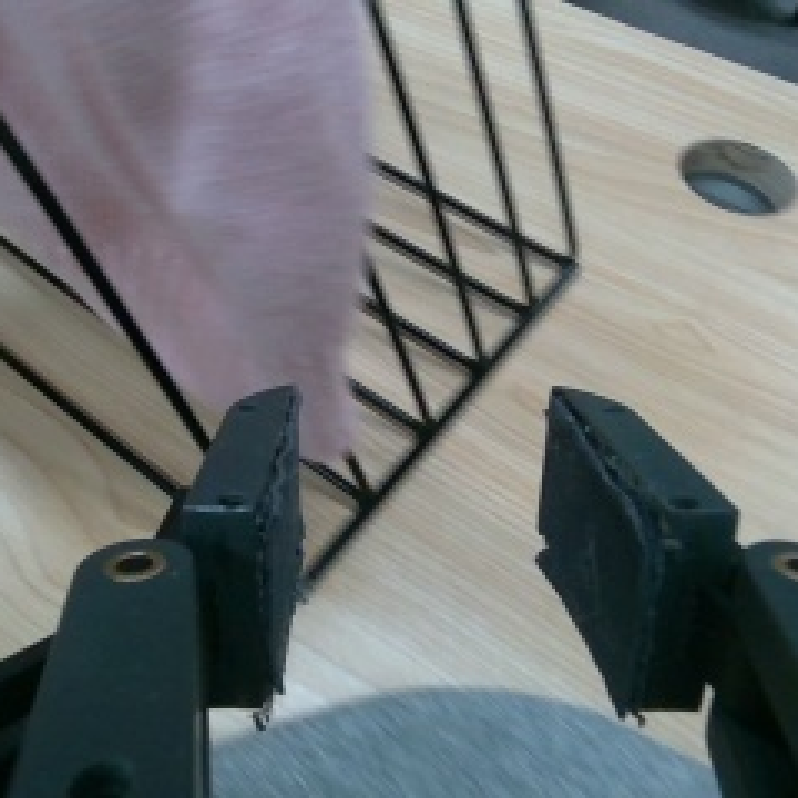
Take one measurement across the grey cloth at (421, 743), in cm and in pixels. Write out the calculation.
Real size ≈ 10.3 cm
Endpoints: (224, 743), (656, 743)
Size in pixels = 656 - 224 = 432 px
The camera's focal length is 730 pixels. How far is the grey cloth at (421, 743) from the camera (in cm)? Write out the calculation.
Depth = focal length · real size / size in pixels = 730 · 10.3 / 432 = 17.4 cm
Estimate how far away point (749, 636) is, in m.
0.062
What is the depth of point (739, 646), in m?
0.066
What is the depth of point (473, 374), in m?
0.238
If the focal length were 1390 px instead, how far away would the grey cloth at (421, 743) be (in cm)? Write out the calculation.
Depth = focal length · real size / size in pixels = 1390 · 10.3 / 432 = 33.1 cm
